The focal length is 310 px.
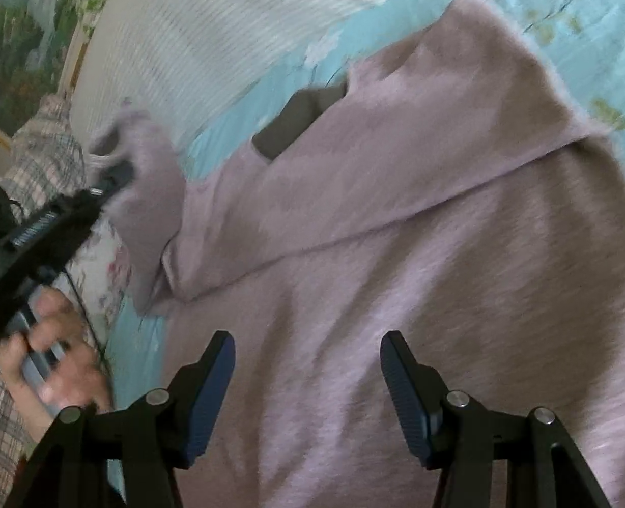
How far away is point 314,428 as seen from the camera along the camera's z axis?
16.2cm

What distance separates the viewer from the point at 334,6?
32.6 cm

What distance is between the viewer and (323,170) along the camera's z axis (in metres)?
0.26

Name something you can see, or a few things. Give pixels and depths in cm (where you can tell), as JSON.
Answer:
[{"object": "soft mauve-pink knitted sweater", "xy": [412, 236], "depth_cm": 17.8}, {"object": "turquoise floral bedsheet", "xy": [614, 24]}]

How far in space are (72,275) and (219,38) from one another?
0.56 meters

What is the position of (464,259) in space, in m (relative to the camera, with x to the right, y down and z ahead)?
(0.078, 0.003, 0.147)

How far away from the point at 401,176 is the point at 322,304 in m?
0.10

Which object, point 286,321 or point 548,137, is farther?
point 286,321

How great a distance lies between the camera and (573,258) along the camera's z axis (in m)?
0.10

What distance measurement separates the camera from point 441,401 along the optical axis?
0.07 meters

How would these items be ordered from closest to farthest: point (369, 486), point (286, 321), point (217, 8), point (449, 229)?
point (369, 486)
point (449, 229)
point (286, 321)
point (217, 8)

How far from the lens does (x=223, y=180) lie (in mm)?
391

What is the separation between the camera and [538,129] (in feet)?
0.42

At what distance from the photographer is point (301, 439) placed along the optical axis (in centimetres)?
16.2

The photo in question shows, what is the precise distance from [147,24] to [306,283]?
0.48m

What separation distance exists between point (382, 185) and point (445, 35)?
0.485 feet

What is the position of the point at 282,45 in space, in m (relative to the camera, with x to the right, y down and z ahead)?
(-0.042, -0.309, 0.387)

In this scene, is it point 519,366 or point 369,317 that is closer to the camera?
point 519,366
